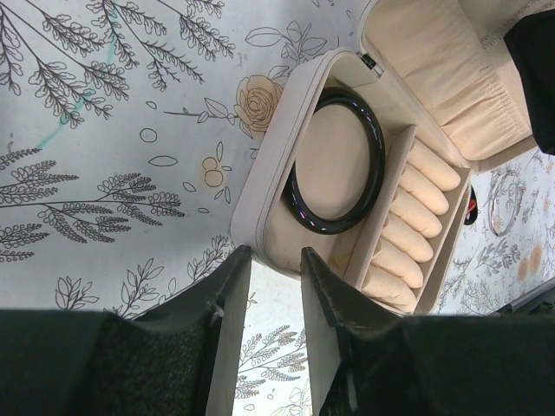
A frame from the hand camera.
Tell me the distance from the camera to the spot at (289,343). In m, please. 0.187
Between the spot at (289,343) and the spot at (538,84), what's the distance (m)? 0.173
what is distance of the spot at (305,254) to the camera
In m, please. 0.133
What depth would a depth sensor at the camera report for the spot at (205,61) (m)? 0.140
